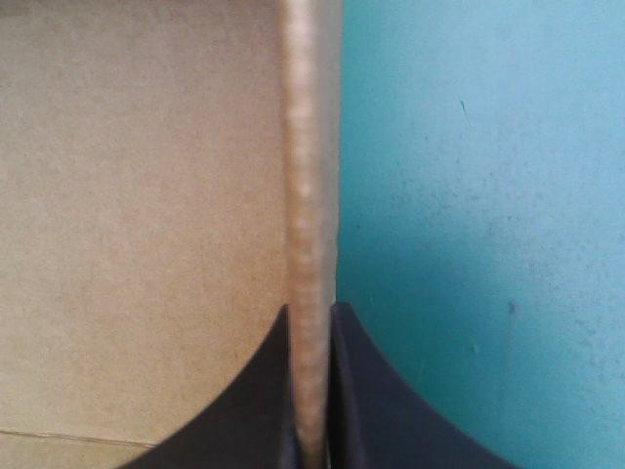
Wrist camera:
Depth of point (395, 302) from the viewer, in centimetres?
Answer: approximately 35.4 centimetres
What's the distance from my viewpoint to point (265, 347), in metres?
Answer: approximately 0.095 metres
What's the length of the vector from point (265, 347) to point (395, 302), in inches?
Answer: approximately 10.7 inches
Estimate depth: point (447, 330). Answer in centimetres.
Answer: approximately 33.7 centimetres
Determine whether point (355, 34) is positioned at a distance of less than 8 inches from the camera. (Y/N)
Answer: N
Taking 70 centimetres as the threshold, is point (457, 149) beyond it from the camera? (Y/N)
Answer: N
